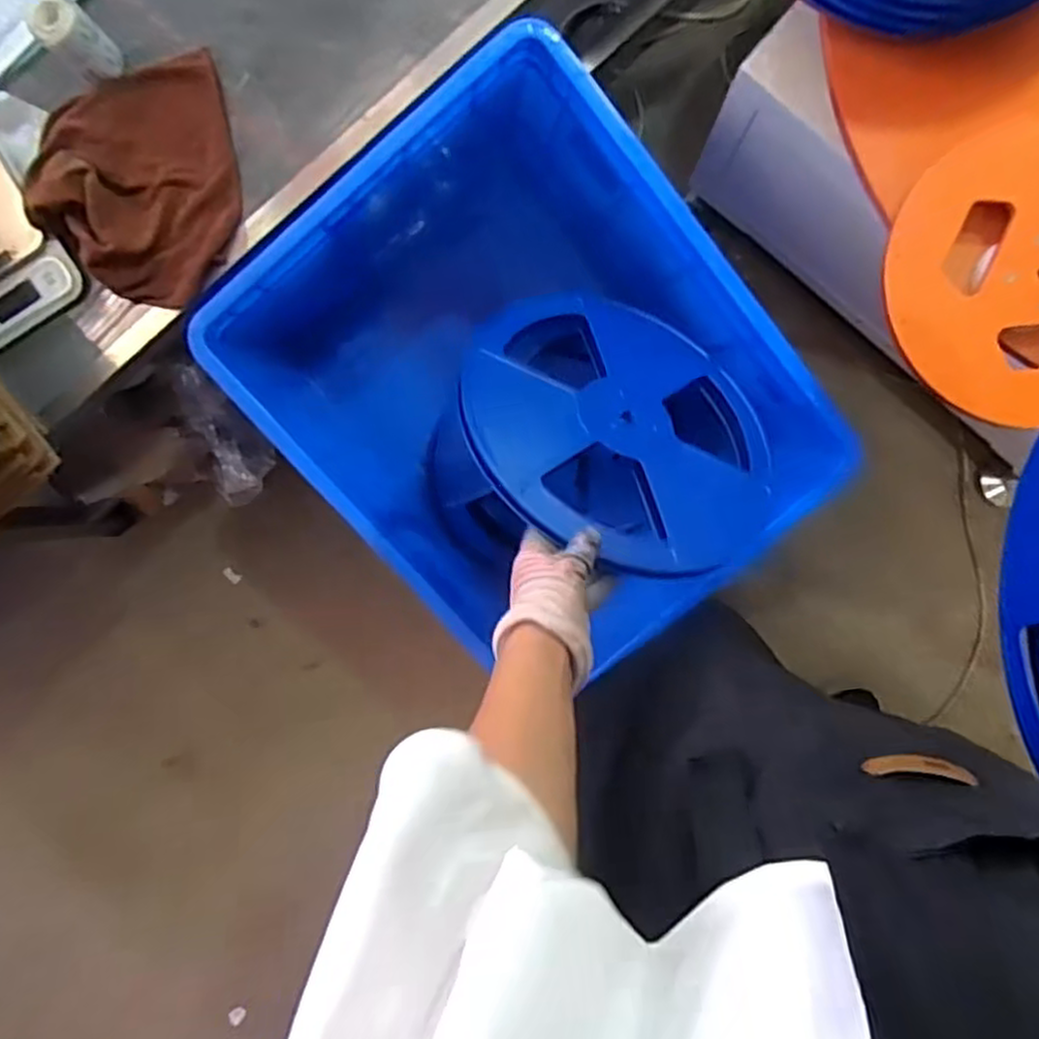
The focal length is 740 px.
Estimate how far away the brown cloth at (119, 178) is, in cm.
77.7
